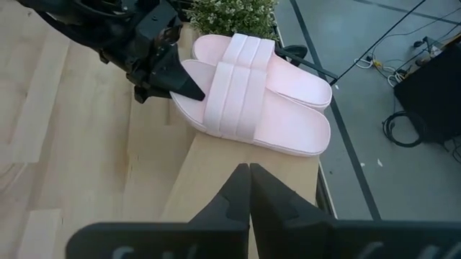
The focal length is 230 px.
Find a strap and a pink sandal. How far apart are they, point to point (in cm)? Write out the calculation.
Strap: pixel (235, 96), depth: about 31.1 cm
Pink sandal: pixel (243, 50), depth: about 36.1 cm
Difference across the image: about 7.9 cm
Depth difference = 36.1 - 31.1 = 5.0 cm
Straight-line distance = sqrt(difference across the image^2 + depth difference^2) = sqrt(7.9^2 + 5.0^2) = 9.3 cm
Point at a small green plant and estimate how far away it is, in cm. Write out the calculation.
Location: (223, 17)
Opposite edges: (191, 19), (274, 19)
Span in the image = 274 - 191 = 83 px
Actual span: about 17.1 cm
Distance from the camera = focal length * actual span / span in the image = 230 * 17.1 / 83 = 47.4 cm
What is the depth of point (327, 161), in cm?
165.3
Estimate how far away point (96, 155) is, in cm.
42.8
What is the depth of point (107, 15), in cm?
25.7
